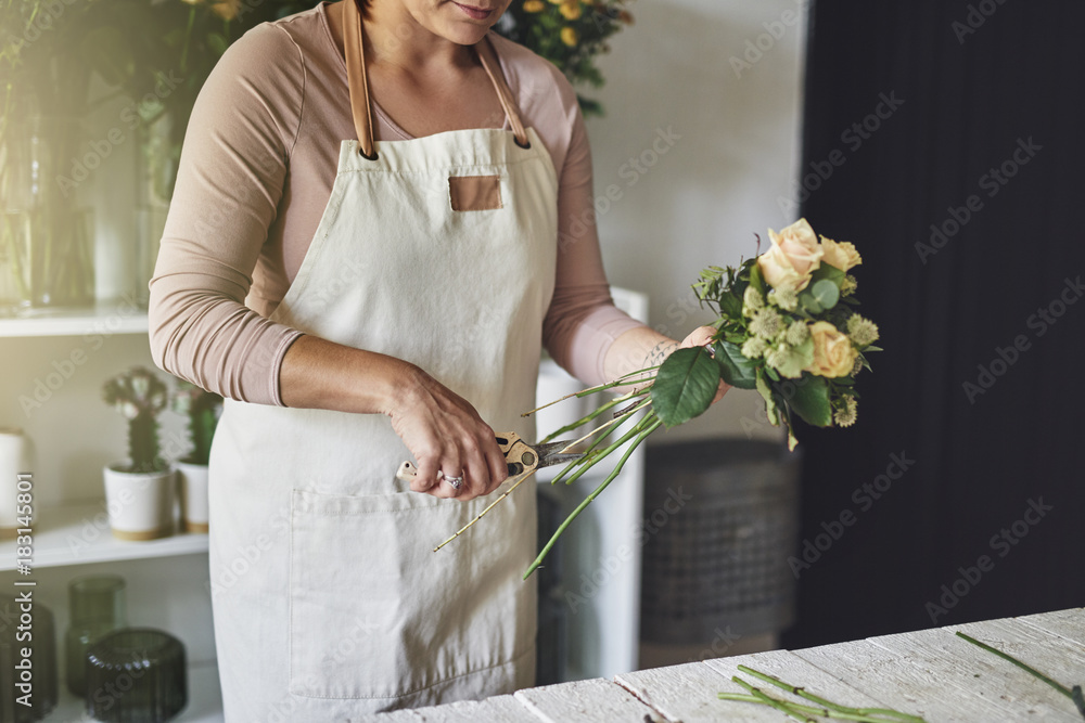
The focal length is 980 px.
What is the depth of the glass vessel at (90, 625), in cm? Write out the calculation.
Edges: (86, 576), (84, 697)
True size ≈ 24.0 cm
Size in the image = √((86 − 84)² + (697 − 576)²) = 121 px
Distance = focal length × true size ÷ size in the image = 980 × 24.0 ÷ 121 = 194.4 cm
